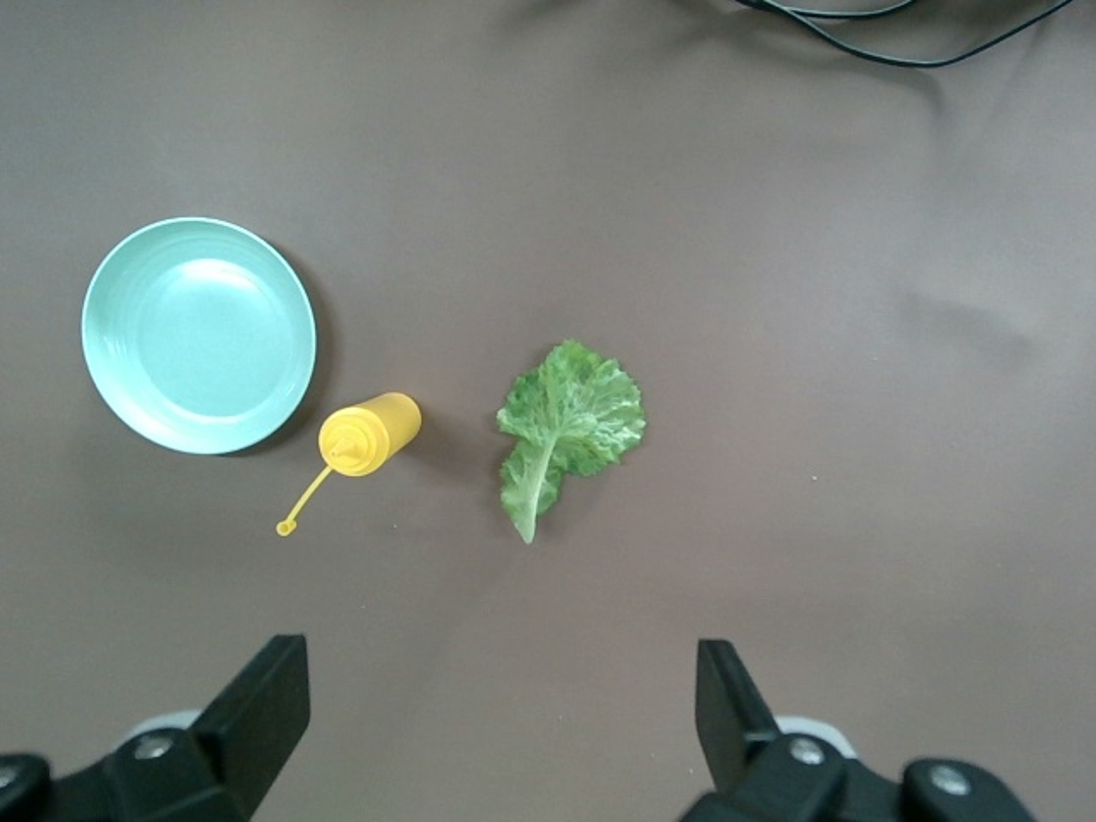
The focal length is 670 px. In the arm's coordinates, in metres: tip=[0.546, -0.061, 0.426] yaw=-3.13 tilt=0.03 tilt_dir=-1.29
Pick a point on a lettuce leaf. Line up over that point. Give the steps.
Lettuce leaf: at (565, 428)
Spot straight below the gripper: (538, 441)
Gap right in the image ≈ 0.023 m
Gap up in the image ≈ 0.011 m
Image right, in the arm's axes = (cos(yaw), sin(yaw)) = (cos(-3.13), sin(-3.13)) = (-1.000, -0.012)
Image up, in the arm's axes = (-sin(yaw), cos(yaw)) = (0.012, -1.000)
Move = gap right · image right + gap up · image up = 0.023 · (-1.000, -0.012) + 0.011 · (0.012, -1.000) = (-0.023, -0.011) m
Target = tip + move = (0.546, -0.061) + (-0.023, -0.011) = (0.523, -0.072) m
Length of the move = √((-0.023)² + (-0.011)²) = 0.025 m
Already lined up (within 0.02 m)? 0.025 ≥ 0.02, so no
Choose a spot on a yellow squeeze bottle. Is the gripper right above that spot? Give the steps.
Yellow squeeze bottle: at (369, 432)
Spot straight below the gripper: (538, 441)
Gap right in the image ≈ -0.112 m
Gap up in the image ≈ 0.023 m
Image right, in the arm's axes = (cos(yaw), sin(yaw)) = (cos(-3.13), sin(-3.13)) = (-1.000, -0.012)
Image up, in the arm's axes = (-sin(yaw), cos(yaw)) = (0.012, -1.000)
Move = gap right · image right + gap up · image up = -0.112 · (-1.000, -0.012) + 0.023 · (0.012, -1.000) = (0.112, -0.022) m
Target = tip + move = (0.546, -0.061) + (0.112, -0.022) = (0.658, -0.083) m
Length of the move = √(0.112² + (-0.022)²) = 0.114 m
Lined up (within 0.02 m)? 0.114 ≥ 0.02, so no
